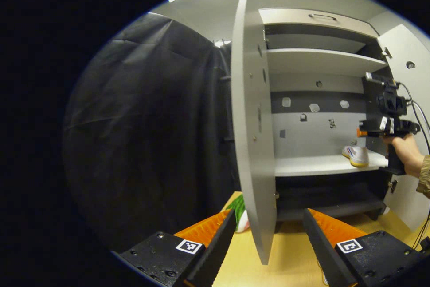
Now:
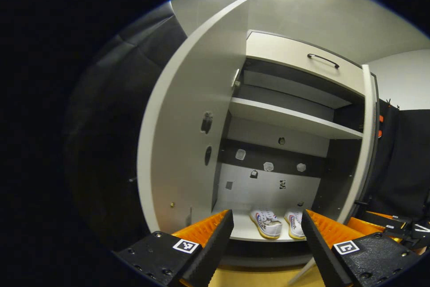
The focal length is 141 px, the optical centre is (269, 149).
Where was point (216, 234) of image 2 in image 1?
on the gripper
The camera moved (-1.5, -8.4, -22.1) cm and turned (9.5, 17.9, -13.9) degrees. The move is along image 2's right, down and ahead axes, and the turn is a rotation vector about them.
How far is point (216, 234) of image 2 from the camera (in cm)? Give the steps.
Same point in image 1: it moves with the camera, so can't triangulate
Estimated depth ≈ 8.9 cm
